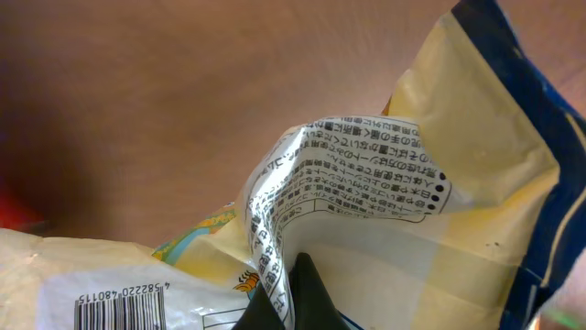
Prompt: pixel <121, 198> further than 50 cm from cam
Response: Nope

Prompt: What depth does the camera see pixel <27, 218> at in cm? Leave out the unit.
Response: 18.2

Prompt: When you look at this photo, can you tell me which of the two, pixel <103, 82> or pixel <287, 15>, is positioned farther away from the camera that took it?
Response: pixel <287, 15>

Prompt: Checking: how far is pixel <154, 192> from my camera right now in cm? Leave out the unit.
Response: 20.3

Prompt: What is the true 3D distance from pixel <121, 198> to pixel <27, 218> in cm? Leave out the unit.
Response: 5.3

